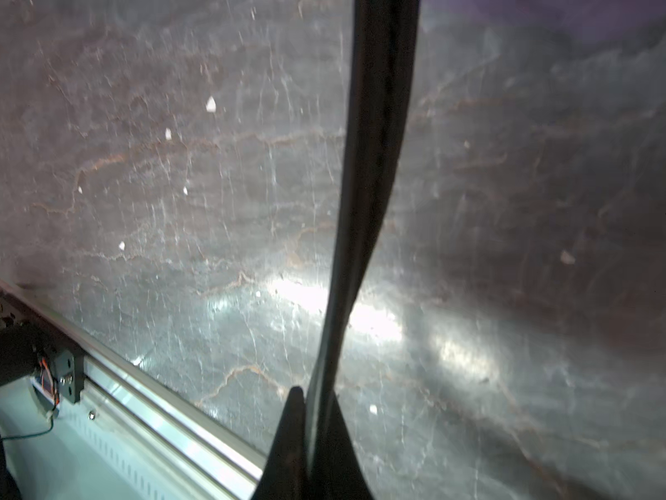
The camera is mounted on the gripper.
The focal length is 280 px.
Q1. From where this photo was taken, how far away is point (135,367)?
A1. It's about 27.2 centimeters away.

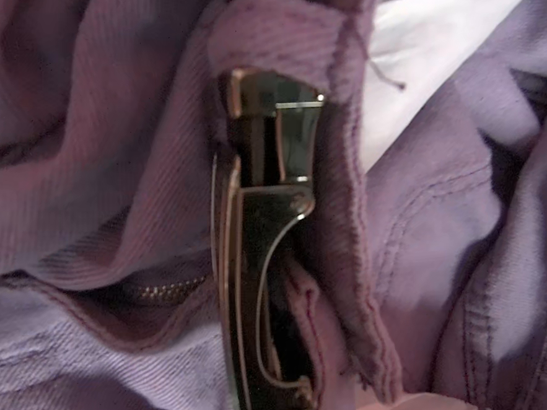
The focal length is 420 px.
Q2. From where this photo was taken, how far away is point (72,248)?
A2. It's about 9.9 centimeters away.

